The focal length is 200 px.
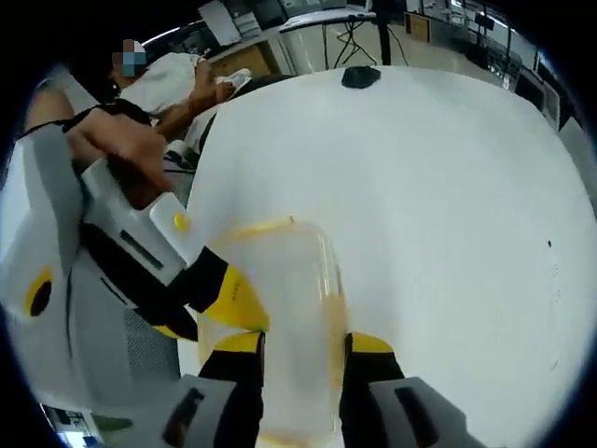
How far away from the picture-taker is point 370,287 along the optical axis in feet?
0.597

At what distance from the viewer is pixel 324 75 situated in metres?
0.343

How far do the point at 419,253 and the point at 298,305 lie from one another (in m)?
0.139

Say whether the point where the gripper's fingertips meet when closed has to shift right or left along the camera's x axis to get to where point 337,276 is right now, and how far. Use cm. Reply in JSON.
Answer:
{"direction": "right", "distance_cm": 2.8}

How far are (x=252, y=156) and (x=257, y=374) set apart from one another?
0.982 ft

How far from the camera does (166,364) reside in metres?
0.212

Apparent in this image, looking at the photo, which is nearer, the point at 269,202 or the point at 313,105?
the point at 269,202

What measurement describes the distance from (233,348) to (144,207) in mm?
76

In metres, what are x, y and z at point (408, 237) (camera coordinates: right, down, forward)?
(0.116, 0.001, 0.186)

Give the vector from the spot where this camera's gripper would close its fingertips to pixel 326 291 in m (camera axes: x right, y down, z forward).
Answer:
(0.016, 0.000, 0.066)

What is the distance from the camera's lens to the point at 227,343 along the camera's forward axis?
0.278 feet

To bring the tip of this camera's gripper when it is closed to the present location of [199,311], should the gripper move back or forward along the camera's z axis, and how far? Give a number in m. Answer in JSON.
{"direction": "back", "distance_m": 0.042}

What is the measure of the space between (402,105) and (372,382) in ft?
1.237

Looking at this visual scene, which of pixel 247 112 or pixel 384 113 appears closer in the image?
pixel 384 113

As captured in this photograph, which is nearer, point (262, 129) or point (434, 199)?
point (434, 199)

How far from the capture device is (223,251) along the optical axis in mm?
245

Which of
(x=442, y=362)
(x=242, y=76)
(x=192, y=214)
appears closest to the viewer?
(x=442, y=362)

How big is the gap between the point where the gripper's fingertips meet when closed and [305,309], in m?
0.068

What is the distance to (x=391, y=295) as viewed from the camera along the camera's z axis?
0.569 feet

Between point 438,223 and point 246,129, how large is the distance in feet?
1.154

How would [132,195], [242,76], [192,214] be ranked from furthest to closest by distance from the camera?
[242,76], [192,214], [132,195]

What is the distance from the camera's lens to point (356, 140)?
24.7 cm

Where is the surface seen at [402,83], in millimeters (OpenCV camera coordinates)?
(218, -323, 275)

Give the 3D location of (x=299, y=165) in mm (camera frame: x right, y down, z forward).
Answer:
(1, -97, 256)

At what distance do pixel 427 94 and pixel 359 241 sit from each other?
34.8cm

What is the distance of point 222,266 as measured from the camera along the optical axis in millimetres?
89

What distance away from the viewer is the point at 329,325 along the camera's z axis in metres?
0.181
